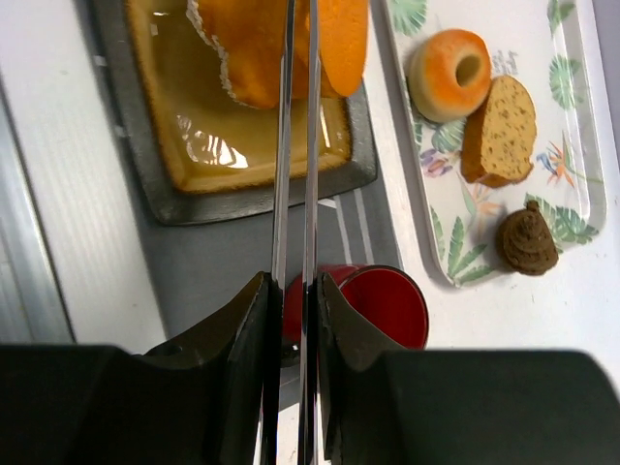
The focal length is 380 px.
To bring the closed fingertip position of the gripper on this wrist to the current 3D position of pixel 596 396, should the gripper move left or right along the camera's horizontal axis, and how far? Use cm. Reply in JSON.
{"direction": "right", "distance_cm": 3.0}

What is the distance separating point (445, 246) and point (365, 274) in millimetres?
147

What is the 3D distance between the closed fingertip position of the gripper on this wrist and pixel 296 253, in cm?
17.4

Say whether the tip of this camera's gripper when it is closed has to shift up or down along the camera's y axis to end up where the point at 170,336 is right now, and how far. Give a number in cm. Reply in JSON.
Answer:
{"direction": "down", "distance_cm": 5.7}

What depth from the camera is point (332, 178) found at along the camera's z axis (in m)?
0.321

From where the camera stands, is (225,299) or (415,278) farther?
(415,278)

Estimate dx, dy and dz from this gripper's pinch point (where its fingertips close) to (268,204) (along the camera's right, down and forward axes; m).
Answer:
(-0.026, -0.043, 0.150)

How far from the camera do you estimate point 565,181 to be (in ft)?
1.583

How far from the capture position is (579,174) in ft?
1.629

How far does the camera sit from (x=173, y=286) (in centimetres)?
28.2

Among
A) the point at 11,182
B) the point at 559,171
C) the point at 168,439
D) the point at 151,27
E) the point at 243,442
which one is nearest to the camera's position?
the point at 168,439

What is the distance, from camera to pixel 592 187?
19.76 inches

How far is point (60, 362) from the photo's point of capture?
3.3cm

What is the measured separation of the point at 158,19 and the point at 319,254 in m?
0.219

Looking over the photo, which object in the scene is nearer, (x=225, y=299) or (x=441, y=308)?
(x=225, y=299)

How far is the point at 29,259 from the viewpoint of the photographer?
0.249m

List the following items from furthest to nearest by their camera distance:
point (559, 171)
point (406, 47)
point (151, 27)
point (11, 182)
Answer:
point (559, 171)
point (406, 47)
point (151, 27)
point (11, 182)

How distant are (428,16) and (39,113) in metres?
0.367

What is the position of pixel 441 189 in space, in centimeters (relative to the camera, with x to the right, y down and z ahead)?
(13.6, -5.1, 39.5)

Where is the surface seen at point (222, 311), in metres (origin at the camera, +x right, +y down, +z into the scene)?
(-0.023, 0.019, 0.101)

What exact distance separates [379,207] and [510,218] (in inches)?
6.22

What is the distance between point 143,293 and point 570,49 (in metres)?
0.582

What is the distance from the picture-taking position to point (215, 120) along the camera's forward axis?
292 mm

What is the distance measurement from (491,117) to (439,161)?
7.1 centimetres

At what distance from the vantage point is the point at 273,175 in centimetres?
30.5

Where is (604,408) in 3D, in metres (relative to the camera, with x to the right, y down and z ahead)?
(0.024, 0.014, 0.031)

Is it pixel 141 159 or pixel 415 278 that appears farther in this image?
pixel 415 278
